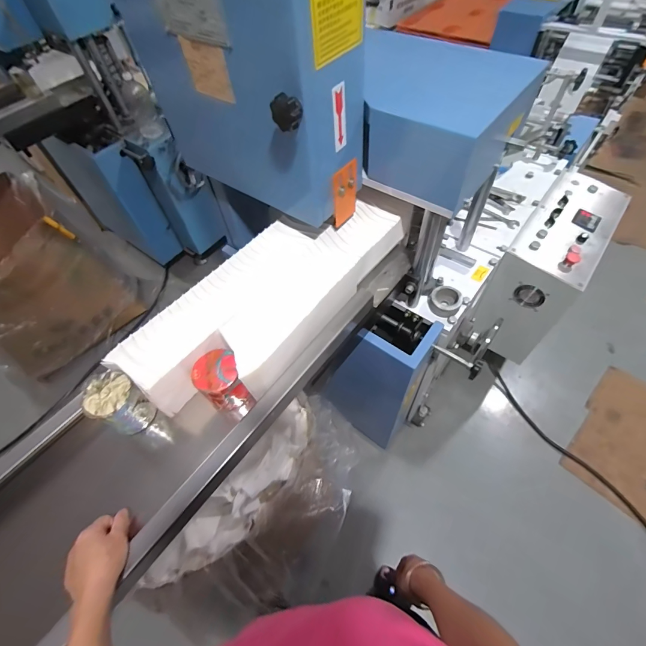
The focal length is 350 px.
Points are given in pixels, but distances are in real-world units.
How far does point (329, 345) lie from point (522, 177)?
39.97 inches

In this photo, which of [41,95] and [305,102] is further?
[41,95]

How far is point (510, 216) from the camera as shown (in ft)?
3.56

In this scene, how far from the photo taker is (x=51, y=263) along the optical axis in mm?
1318

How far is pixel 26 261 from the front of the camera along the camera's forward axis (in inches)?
48.93

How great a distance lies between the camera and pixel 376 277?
79.3cm

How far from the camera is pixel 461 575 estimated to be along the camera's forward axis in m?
1.24

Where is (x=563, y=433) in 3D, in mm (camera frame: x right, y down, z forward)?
(962, 443, 1380)

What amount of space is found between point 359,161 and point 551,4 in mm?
2268

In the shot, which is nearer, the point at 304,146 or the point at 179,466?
the point at 304,146

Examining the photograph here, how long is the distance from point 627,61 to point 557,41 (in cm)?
38.2

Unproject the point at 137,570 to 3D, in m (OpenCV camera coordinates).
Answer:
(-0.262, 0.350, 0.488)

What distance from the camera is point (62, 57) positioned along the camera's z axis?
1.26m

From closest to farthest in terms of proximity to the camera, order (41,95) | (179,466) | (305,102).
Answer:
(305,102)
(179,466)
(41,95)

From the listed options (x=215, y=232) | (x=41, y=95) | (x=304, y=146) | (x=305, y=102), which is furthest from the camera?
(x=215, y=232)

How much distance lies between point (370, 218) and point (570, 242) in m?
0.71

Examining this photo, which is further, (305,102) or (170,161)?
(170,161)

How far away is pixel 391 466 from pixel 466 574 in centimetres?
43.0

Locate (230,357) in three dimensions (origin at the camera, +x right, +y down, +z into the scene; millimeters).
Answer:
(-161, 60, 598)

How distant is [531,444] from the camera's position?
52.68 inches

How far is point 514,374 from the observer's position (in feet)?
5.05

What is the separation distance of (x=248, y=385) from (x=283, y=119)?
0.40m

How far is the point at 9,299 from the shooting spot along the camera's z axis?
1268mm
